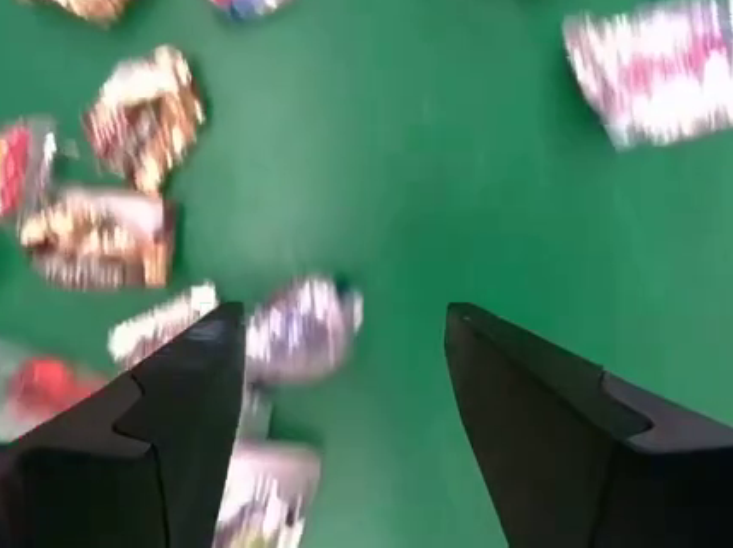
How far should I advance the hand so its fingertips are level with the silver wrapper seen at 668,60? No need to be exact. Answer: 7 cm from the fingertips.
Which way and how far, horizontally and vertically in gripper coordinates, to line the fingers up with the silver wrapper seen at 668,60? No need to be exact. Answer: Shift 9 cm to the right and 5 cm up.
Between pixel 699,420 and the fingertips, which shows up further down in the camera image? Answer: Pixel 699,420 is further down in the camera image.
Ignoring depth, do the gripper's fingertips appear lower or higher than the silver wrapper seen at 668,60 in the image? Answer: The gripper's fingertips are lower in the image.
